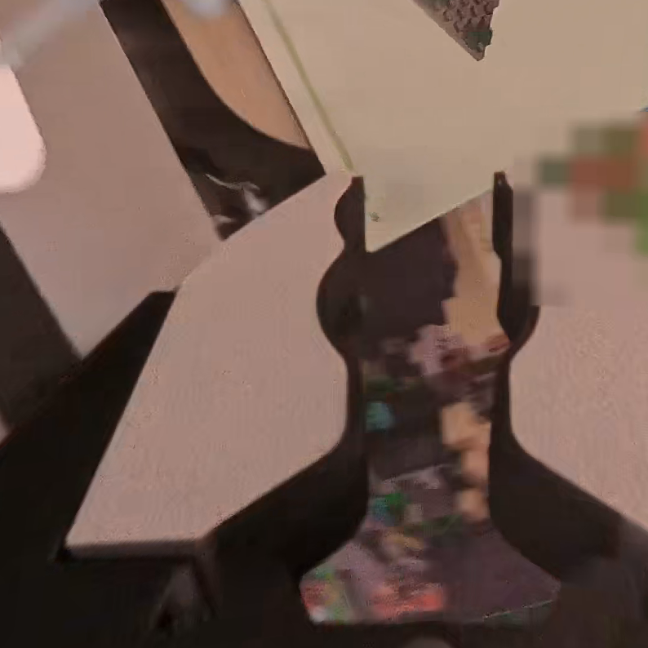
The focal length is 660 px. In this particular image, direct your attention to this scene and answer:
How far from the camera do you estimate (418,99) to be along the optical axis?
0.208m

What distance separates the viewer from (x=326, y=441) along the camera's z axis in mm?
76

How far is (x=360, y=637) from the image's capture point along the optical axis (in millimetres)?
57

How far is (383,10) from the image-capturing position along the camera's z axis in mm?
199

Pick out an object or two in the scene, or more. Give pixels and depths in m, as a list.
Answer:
- booklet page (408, 30): 0.201 m

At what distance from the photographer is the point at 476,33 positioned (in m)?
0.202

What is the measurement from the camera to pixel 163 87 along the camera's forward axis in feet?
5.045

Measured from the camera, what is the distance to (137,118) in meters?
0.426

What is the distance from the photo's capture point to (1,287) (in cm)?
31.8

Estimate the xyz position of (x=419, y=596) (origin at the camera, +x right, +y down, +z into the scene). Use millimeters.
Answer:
(53, 126, 340)
